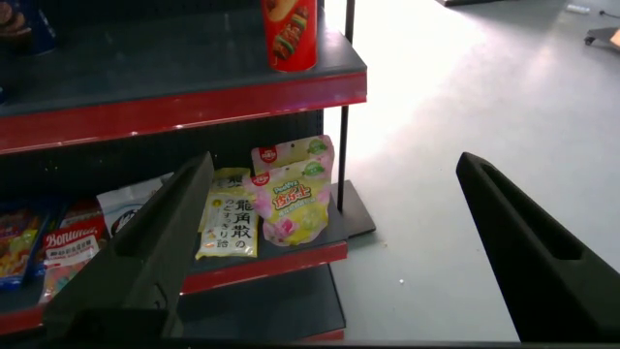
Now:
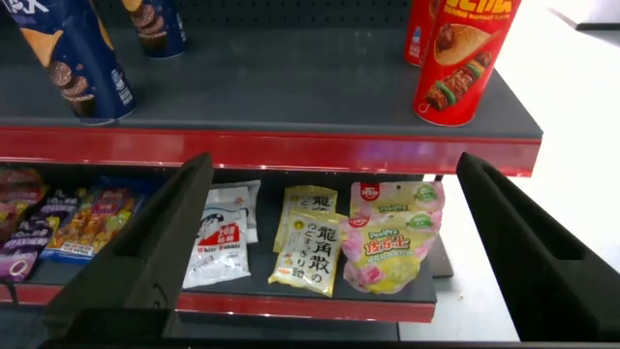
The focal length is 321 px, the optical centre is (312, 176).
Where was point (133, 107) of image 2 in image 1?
[4, 100]
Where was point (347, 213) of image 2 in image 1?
hidden
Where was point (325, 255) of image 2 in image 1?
[246, 223]
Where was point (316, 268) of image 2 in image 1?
[238, 235]
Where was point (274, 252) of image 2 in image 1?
[199, 232]
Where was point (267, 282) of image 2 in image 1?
[195, 259]
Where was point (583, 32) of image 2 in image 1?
[449, 8]
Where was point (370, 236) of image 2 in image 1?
[275, 191]
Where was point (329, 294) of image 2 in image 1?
[254, 255]
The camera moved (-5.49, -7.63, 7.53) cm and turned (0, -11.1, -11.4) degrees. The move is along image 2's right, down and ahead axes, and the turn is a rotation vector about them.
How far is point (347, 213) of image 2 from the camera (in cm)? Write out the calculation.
In image 1: hidden, so can't triangulate
Depth ≈ 75.7 cm
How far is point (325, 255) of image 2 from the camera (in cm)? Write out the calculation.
In image 1: (246, 223)
Lens distortion: small
With the camera's turn undone = (246, 223) rotated by (0, 11.1, 11.4) degrees = (301, 214)
Parallax in y = 214 - 255 = -41 px
Pixels from centre = 214 - 176 = 38 px
Depth = (focal length · move down - pixels from centre · move ahead) / parallax = (321 · (-7.63) - 38 · 7.53) / (-41) = (-2449.23 - 286.14) / (-41) = -2735.37 / (-41) = 66.7 cm
